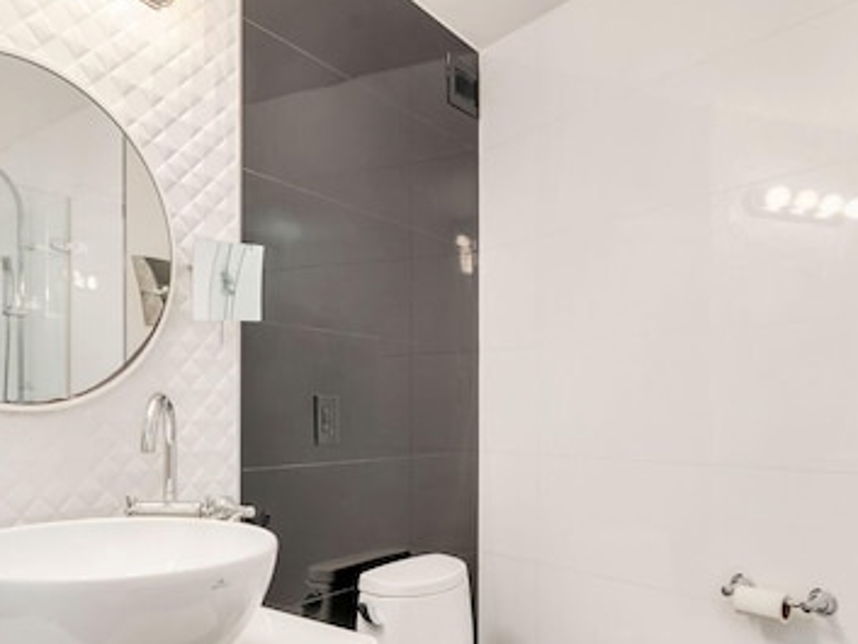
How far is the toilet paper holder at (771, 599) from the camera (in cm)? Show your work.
Edge pixels: (720, 590), (837, 610)
Real size: about 25.1 cm
Apparent size = sqrt((837 - 720)^2 + (610 - 590)^2) = 119 px
Focal length: about 670 px
Distance from the camera = focal length * real size / apparent size = 670 * 25.1 / 119 = 141.3 cm
